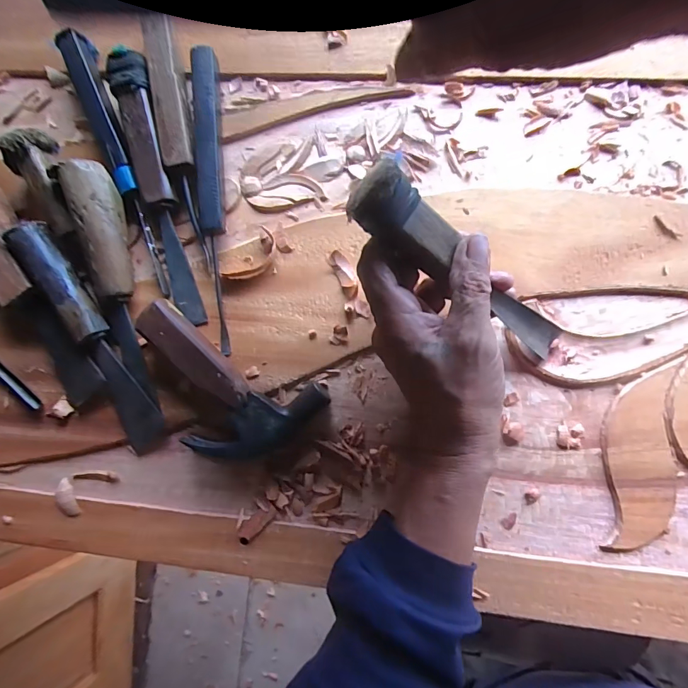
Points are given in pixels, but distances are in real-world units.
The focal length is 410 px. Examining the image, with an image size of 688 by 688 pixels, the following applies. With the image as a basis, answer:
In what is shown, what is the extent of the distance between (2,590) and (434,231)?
1.201 meters

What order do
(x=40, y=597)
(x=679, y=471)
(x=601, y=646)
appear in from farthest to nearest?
(x=40, y=597), (x=601, y=646), (x=679, y=471)

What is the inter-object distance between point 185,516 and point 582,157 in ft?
1.372

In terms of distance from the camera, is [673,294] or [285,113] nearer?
[673,294]

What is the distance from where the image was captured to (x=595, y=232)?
311 millimetres

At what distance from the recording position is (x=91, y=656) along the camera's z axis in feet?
3.589

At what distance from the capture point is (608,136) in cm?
31.6

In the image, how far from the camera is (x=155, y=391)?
33.9cm

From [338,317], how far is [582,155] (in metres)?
0.225

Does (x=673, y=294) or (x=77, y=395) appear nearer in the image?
(x=673, y=294)

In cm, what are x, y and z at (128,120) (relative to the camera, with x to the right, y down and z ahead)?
(-17.0, -17.6, 32.5)

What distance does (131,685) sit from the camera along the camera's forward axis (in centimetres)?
121.2

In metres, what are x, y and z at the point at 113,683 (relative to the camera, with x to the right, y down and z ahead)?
(-0.646, 0.954, 1.159)

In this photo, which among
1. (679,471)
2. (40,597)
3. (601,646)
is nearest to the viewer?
(679,471)

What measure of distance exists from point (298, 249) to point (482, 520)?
0.833 ft

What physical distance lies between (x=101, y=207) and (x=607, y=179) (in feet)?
1.267

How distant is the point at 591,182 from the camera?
1.039ft

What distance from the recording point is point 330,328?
1.079ft

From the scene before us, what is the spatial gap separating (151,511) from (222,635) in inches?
45.09

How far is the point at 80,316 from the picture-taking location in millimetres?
323

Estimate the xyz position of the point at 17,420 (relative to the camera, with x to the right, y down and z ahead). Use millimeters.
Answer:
(-278, 65, 351)

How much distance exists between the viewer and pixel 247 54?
1.145 ft

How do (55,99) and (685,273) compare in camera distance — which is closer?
(685,273)
